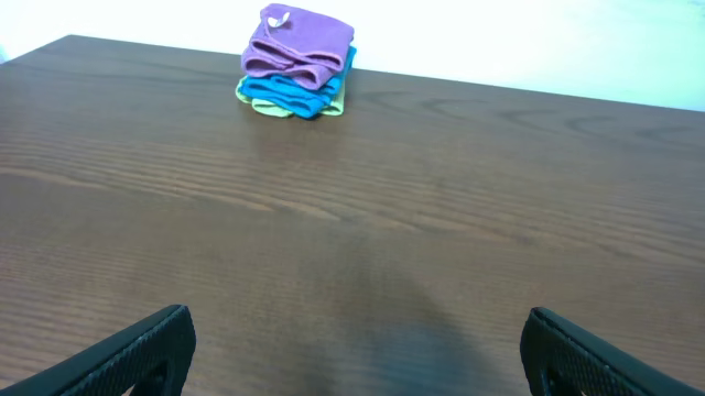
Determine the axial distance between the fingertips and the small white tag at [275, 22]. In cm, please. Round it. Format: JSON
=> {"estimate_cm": 39}
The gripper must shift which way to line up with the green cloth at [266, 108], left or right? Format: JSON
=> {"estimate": "left"}
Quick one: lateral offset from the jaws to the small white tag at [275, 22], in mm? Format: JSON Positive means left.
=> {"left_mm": 92}
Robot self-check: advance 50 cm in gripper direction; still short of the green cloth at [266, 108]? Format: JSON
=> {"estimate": false}
